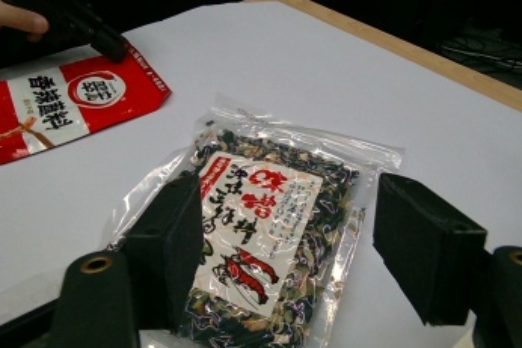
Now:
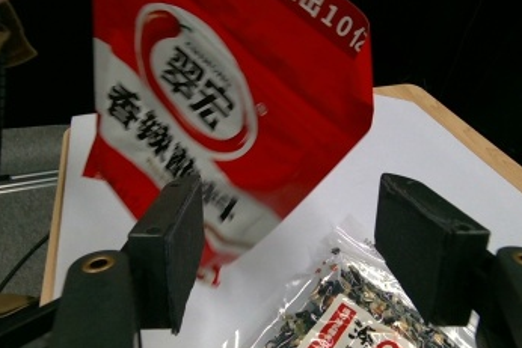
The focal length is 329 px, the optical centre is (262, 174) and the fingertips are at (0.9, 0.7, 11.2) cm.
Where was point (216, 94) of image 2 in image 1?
out of view
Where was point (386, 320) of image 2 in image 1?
[259, 157]
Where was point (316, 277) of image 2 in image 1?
[193, 146]
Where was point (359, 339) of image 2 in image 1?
[236, 176]
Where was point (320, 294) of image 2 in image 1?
[199, 157]
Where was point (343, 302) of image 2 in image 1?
[219, 155]
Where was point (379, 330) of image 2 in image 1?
[252, 165]
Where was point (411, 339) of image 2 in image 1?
[280, 163]
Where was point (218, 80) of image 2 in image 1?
out of view
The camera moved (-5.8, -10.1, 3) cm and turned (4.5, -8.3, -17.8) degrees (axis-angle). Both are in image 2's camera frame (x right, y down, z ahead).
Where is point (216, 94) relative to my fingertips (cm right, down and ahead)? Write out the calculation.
Same point in image 1: out of view, so can't triangulate
Depth: about 15.9 cm
Right of the camera = (x - centre x) * depth / focal length = (216 - 262) * 15.9 / 329 = -2.2 cm
Down from the camera = (y - centre y) * depth / focal length = (94 - 174) * 15.9 / 329 = -3.9 cm
From the fingertips = (right, down, depth) - fingertips = (-2.2, -3.9, 15.9) - (0.9, 0.7, 11.2) = (-3.1, -4.6, 4.7) cm
Is that point where the fingertips would close? no
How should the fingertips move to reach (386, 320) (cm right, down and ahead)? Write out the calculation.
Same point in image 1: (259, 157)
Lens distortion: small
Without the rotation = (259, 157) rotated by (-4.5, 8.3, 17.8) degrees = (308, 190)
Parallax in y = 190 - 320 = -130 px
Pixels from centre = 190 - 174 = 16 px
Depth = (focal length * move down - pixels from centre * move ahead) / parallax = (329 * (-10.1) - 16 * 3) / (-130) = (-3322.9 - 48) / (-130) = -3370.9 / (-130) = 25.9 cm
Right of the camera: about 9.9 cm
Down from the camera: about 11.6 cm
From the fingertips = (right, down, depth) - fingertips = (9.9, 11.6, 25.9) - (0.9, 0.7, 11.2) = (9.0, 10.9, 14.7) cm
Is that point where the fingertips would close? no
